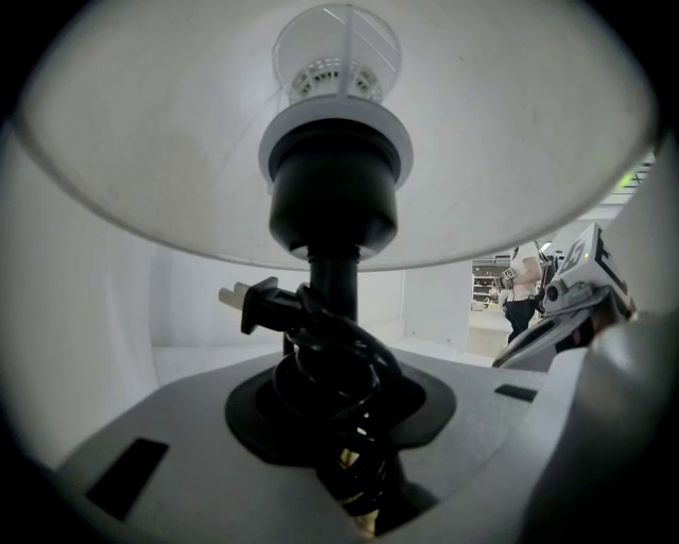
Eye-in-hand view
Depth to the spot at pixel <397, 281>, please. I need it in inches. -> 21.7 in
Which is closer to the camera if you compare the spot at pixel <199, 319> and the spot at pixel <438, 344>? -> the spot at pixel <199, 319>
Estimate depth: the spot at pixel <432, 334>. I need it in inches. -> 19.2 in
does the spot at pixel <432, 310> exceed 10 in in distance from the camera
True or false? -> true
How far into the scene is the spot at pixel <416, 327>, counting from the camera in inches? -> 20.9 in
Need depth of the spot at pixel <425, 283> from the camera. I need it in inches. -> 20.6 in
distance the spot at pixel <397, 281> and the spot at pixel <199, 319>
I need it in inches. -> 21.7 in
